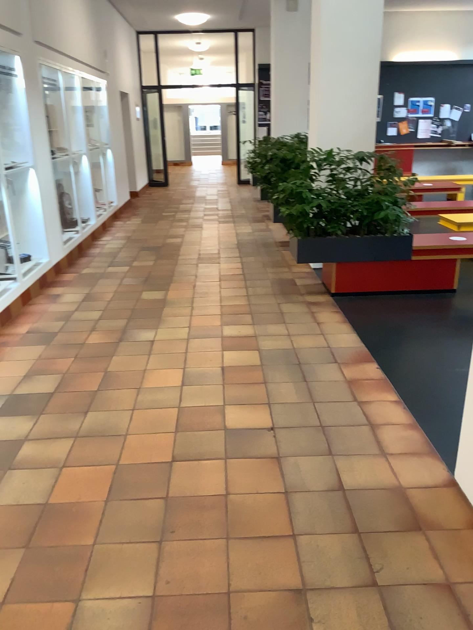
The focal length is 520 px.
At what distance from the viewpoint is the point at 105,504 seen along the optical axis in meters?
2.19

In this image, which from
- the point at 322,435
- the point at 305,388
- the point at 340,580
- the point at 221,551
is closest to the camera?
the point at 340,580

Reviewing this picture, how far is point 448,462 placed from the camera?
7.81 feet

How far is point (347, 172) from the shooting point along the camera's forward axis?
15.0 ft

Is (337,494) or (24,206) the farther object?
(24,206)

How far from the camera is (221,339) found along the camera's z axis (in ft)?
12.4

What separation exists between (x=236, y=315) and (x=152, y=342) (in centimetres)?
78

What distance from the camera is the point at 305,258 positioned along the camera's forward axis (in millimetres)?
4582

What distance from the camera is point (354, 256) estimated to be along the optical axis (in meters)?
4.59

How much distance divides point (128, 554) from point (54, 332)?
8.03 ft

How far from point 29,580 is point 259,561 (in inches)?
31.7

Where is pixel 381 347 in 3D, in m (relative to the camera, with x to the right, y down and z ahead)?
(1.02, 0.27, 3.64)

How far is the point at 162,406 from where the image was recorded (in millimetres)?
2930

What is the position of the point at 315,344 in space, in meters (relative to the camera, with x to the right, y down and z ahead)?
(0.56, 0.26, 3.68)

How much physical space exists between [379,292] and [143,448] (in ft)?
9.47

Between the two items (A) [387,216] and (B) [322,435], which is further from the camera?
(A) [387,216]

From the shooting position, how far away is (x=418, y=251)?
474cm

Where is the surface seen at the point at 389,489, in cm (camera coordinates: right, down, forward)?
(65, 77, 222)

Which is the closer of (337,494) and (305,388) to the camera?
(337,494)

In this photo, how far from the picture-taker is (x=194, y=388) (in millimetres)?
3105

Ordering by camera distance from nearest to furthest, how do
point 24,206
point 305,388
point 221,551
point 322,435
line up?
1. point 221,551
2. point 322,435
3. point 305,388
4. point 24,206

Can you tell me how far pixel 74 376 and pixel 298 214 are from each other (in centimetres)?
241

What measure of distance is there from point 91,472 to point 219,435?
64 centimetres
